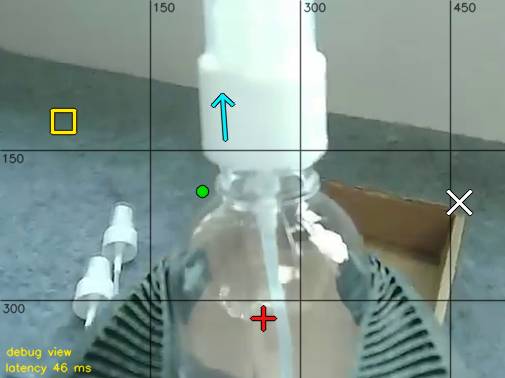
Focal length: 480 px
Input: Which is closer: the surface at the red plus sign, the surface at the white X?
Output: surface at the red plus sign
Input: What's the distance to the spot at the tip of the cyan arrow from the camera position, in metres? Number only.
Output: 0.082
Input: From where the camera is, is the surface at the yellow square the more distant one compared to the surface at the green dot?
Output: yep
